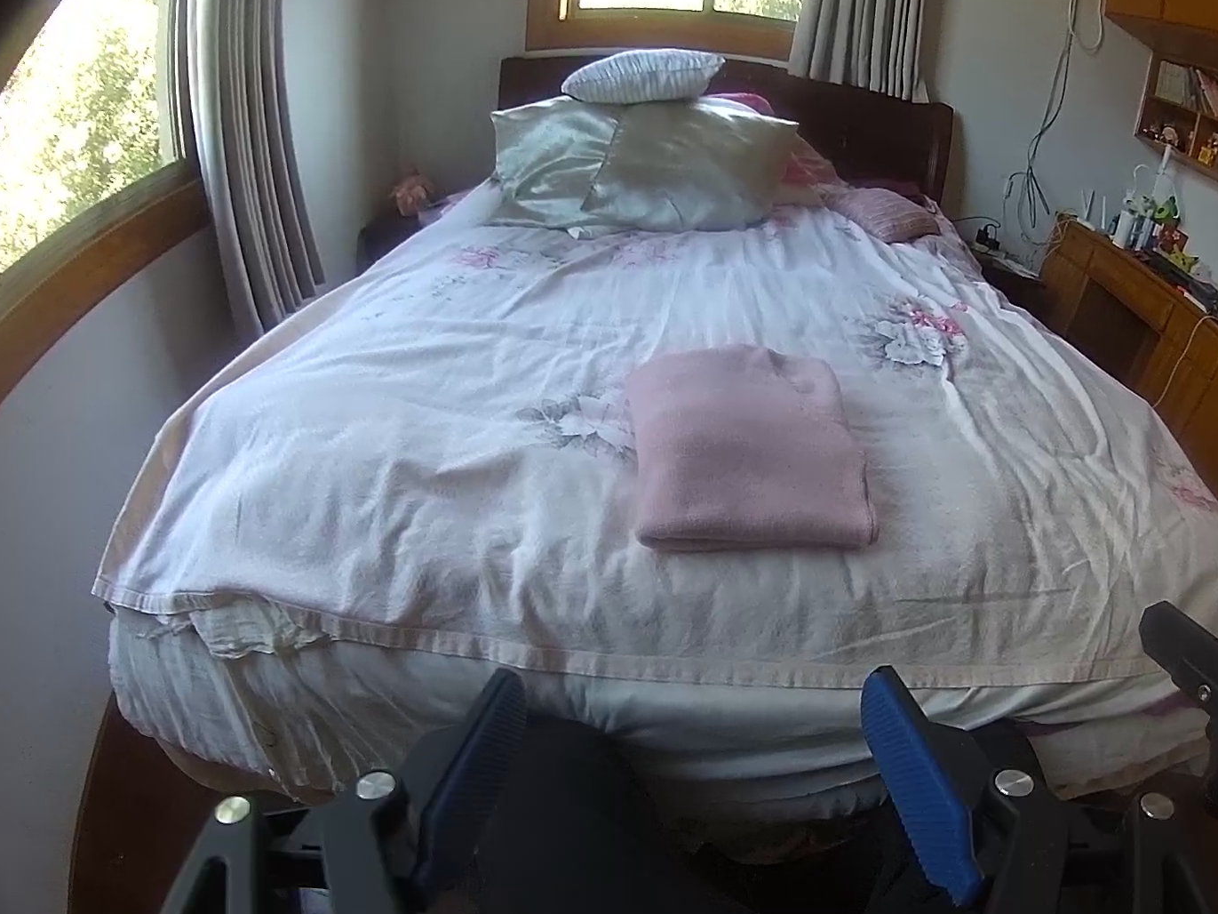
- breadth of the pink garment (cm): 22
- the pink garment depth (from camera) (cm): 50
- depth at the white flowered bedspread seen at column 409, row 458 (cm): 49
